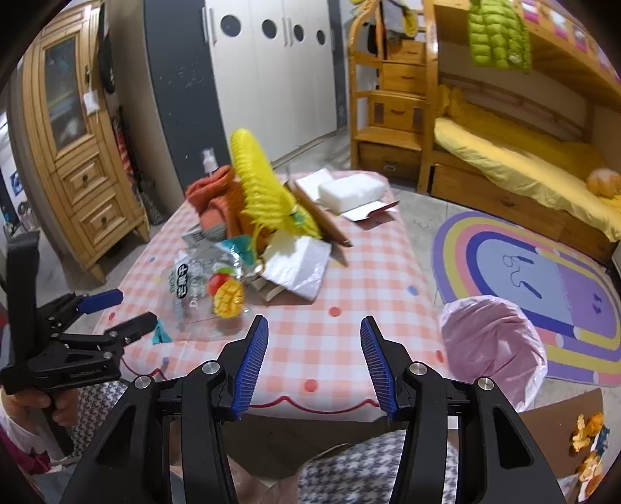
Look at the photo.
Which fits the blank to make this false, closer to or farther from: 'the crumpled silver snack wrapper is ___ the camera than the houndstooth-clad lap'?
Closer to
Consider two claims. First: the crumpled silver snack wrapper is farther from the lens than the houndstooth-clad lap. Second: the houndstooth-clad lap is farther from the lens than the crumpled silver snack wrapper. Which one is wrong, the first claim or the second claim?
The second claim
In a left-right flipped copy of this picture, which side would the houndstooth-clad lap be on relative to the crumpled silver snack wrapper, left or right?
Left
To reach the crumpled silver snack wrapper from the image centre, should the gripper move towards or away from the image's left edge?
Towards
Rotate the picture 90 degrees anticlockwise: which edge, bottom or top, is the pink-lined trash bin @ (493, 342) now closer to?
Top
